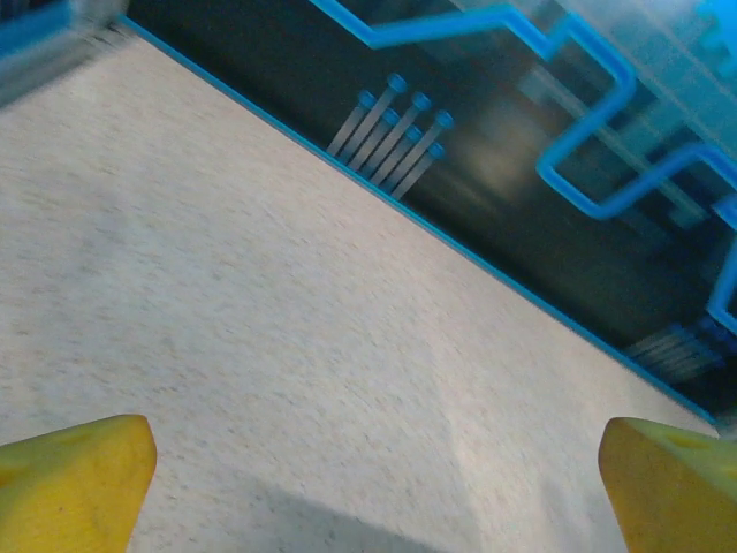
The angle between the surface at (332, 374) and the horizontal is 0 deg.
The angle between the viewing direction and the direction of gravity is 48 deg.
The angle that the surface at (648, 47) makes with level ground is 89 deg.
